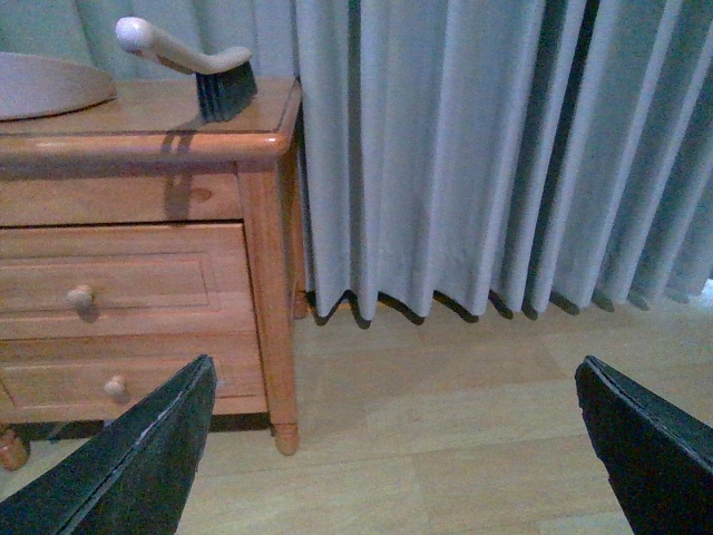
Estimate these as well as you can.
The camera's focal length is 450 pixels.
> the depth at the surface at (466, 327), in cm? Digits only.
100.9
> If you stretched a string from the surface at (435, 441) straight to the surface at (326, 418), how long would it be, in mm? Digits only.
191
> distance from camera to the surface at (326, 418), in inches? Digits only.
30.9
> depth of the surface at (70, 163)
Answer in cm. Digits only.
43.7
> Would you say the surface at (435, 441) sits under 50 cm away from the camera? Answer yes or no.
No
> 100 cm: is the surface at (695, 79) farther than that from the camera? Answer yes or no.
No
